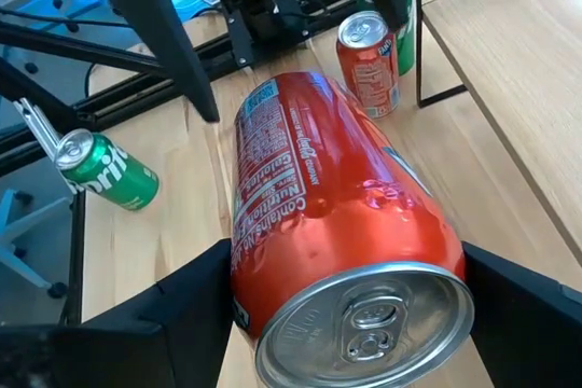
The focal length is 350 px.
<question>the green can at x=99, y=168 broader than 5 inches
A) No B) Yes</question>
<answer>A)</answer>
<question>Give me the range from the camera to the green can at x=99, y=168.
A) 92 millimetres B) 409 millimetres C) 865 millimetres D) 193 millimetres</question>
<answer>B)</answer>
